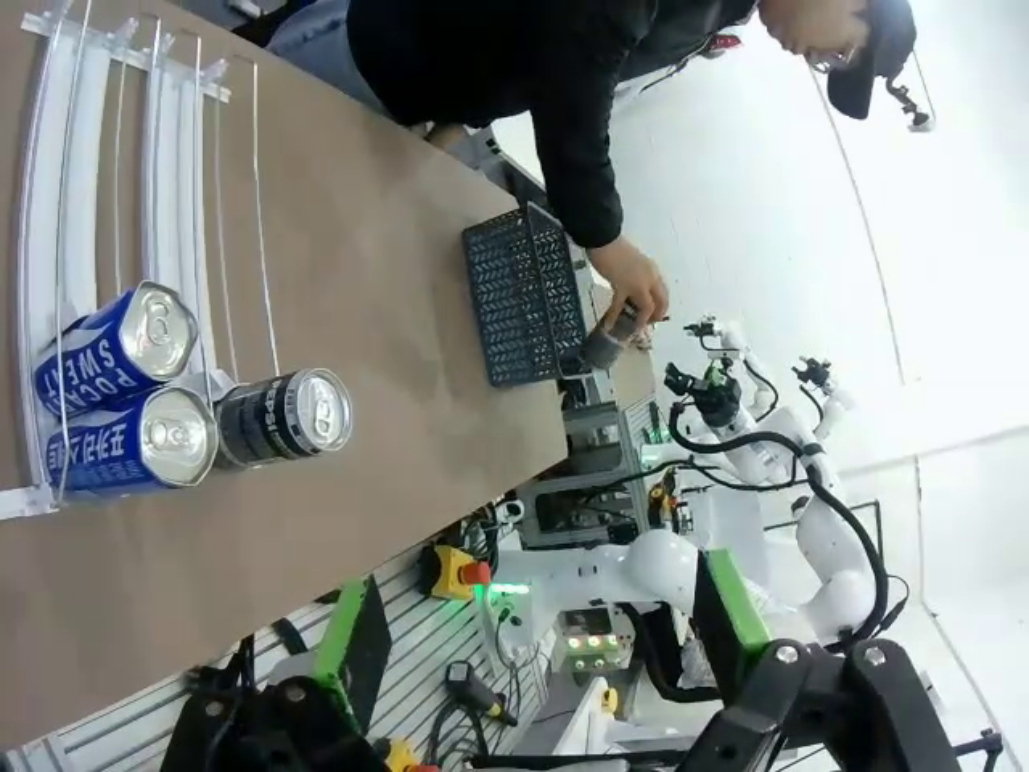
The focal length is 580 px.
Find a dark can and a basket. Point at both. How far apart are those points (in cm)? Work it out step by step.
Dark can: pixel (291, 417), depth ≈ 34.1 cm
Basket: pixel (516, 253), depth ≈ 93.1 cm
Difference across the image ≈ 29.8 cm
Depth difference = 93.1 - 34.1 = 59.0 cm
Distance = √(difference across the image² + depth difference²) = √(29.8² + 59.0²) = 66.1 cm
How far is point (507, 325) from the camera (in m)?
0.95
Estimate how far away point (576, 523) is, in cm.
316.7
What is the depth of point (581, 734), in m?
1.13
